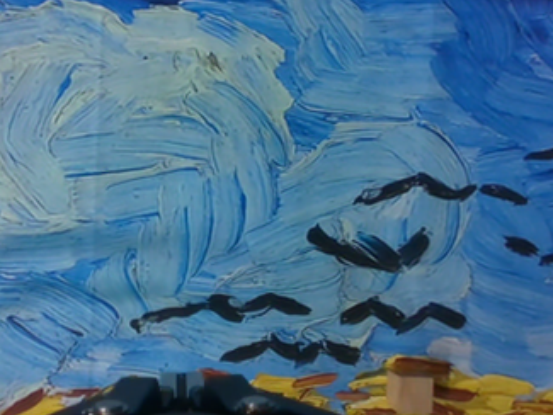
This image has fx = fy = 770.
> Point to a small tan wooden block.
416,383
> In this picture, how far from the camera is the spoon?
can't see any spoon
